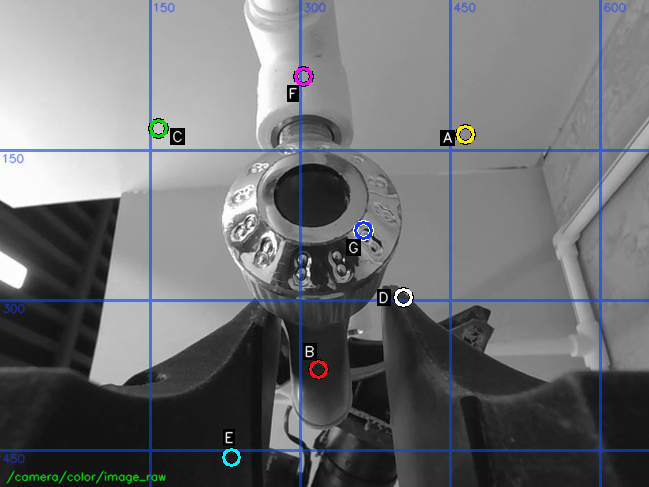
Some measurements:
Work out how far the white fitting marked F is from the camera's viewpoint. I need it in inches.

6 inches or so.

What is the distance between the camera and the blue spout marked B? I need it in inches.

About 5 inches.

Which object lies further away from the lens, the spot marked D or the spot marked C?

The farther one is the spot marked C.

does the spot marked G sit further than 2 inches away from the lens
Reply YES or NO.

YES

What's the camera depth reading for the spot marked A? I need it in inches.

Close to 32 inches.

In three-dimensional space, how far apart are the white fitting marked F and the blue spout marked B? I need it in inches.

Somewhere around 4 inches.

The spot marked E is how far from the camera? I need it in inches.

About 3 inches from the camera.

